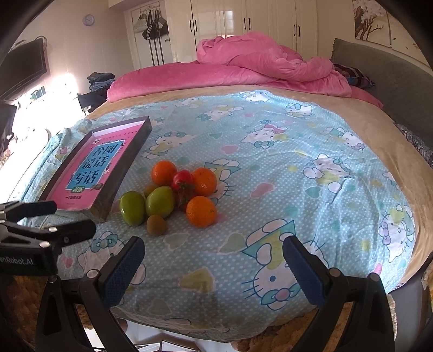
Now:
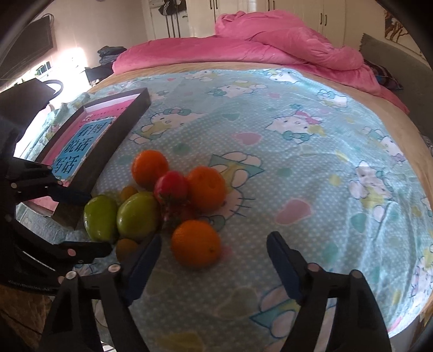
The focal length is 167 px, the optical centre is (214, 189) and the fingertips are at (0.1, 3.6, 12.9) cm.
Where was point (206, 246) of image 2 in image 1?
[209, 209]
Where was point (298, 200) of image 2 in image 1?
[265, 183]
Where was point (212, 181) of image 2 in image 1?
[208, 175]
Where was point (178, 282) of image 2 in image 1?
[192, 238]
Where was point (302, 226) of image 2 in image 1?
[268, 196]
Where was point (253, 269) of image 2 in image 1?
[238, 222]
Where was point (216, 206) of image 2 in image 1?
[212, 192]
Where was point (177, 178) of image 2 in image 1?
[187, 173]
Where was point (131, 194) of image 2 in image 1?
[154, 188]
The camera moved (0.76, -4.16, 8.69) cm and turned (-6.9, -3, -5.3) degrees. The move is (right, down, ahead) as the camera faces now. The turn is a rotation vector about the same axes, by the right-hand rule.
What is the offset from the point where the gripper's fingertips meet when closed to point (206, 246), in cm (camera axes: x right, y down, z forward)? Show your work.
In image 1: (209, 209)
Lens distortion: small
Corrected for the turn = (209, 209) rotated by (6.9, 3, 5.3) degrees = (217, 189)
Parallax in y = 189 - 246 = -57 px
Pixels from centre = 189 - 189 = 0 px
Depth = (focal length * move down - pixels from centre * move ahead) / parallax = (167 * (-4.16) - 0 * 8.69) / (-57) = (-694.72 - 0) / (-57) = -694.72 / (-57) = 12.2 cm
Right of the camera = (x - centre x) * depth / focal length = (206 - 214) * 12.2 / 167 = -0.6 cm
Down from the camera = (y - centre y) * depth / focal length = (246 - 189) * 12.2 / 167 = 4.2 cm
Offset = (right, down, depth) - fingertips = (-0.6, 4.2, 12.2) - (0.1, 3.6, 12.9) = (-0.7, 0.6, -0.7) cm
Between the fingers? yes
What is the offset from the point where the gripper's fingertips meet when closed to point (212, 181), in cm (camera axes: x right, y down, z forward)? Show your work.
In image 1: (208, 175)
Lens distortion: small
Corrected for the turn = (208, 175) rotated by (6.9, 3, 5.3) degrees = (219, 154)
Parallax in y = 154 - 181 = -27 px
Pixels from centre = 154 - 189 = -35 px
Depth = (focal length * move down - pixels from centre * move ahead) / parallax = (167 * (-4.16) - (-35) * 8.69) / (-27) = (-694.72 - (-304.15)) / (-27) = -390.57 / (-27) = 14.5 cm
Right of the camera = (x - centre x) * depth / focal length = (212 - 214) * 14.5 / 167 = -0.2 cm
Down from the camera = (y - centre y) * depth / focal length = (181 - 189) * 14.5 / 167 = -0.7 cm
Offset = (right, down, depth) - fingertips = (-0.2, -0.7, 14.5) - (0.1, 3.6, 12.9) = (-0.3, -4.3, 1.6) cm
Between the fingers? no
